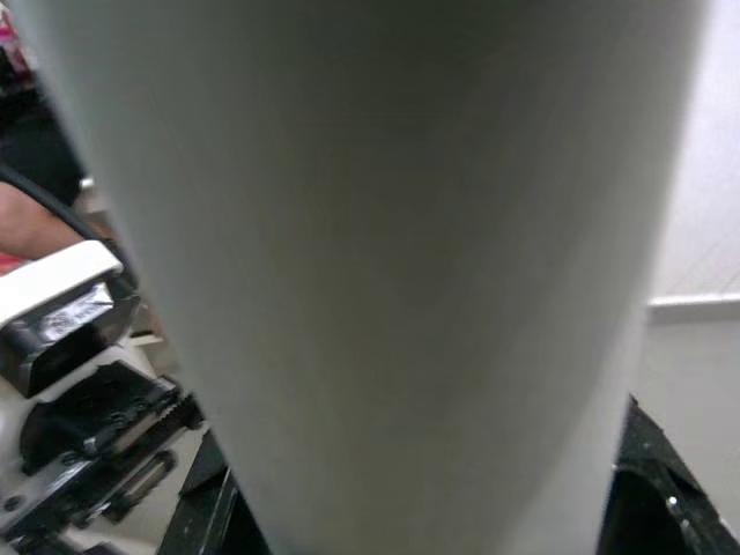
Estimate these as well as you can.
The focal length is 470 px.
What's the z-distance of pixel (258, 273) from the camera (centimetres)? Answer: Roughly 5.0 cm.
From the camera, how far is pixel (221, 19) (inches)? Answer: It's roughly 1.6 in from the lens.
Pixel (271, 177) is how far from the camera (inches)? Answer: Maybe 1.8 in.
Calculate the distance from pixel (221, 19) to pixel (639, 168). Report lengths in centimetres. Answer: Somewhere around 4.2 cm.
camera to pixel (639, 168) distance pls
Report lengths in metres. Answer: Maybe 0.046 m.
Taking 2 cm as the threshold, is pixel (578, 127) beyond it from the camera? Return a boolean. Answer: True
